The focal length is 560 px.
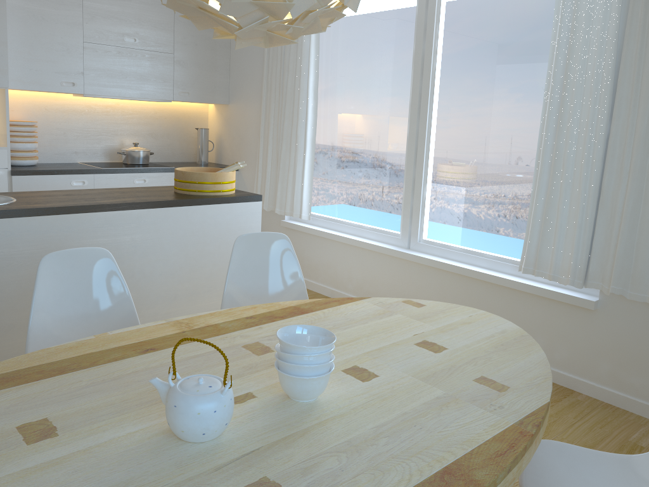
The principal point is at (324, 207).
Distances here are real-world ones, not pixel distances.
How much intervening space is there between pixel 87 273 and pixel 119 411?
0.96m

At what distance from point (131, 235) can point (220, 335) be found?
1.39 m

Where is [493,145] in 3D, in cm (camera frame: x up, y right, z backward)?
(40, 107, -354)

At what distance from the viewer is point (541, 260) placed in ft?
10.3

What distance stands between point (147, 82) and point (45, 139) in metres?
1.00

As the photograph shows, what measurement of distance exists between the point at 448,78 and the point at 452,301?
149 cm

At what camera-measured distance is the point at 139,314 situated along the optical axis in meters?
3.06

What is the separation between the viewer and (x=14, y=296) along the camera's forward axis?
8.60ft

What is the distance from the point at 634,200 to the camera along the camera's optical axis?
2.78m

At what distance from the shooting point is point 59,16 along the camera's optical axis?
441 centimetres

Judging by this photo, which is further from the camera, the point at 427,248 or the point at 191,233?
the point at 427,248

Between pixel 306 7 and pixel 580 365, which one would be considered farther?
pixel 580 365

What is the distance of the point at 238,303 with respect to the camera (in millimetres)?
2511

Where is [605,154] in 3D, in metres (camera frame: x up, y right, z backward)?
(0.28, 1.47, -2.93)

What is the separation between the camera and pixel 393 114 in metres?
4.13

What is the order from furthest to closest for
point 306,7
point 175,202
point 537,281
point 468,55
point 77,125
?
point 77,125
point 468,55
point 537,281
point 175,202
point 306,7

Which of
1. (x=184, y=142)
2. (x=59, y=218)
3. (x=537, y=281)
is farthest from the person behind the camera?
(x=184, y=142)

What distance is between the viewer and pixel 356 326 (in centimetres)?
193

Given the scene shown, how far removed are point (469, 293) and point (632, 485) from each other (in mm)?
2083

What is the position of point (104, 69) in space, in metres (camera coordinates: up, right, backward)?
(1.16, -1.84, -4.70)

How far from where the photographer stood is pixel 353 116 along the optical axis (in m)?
4.44

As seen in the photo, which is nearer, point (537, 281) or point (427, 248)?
point (537, 281)

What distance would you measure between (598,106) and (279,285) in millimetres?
1868
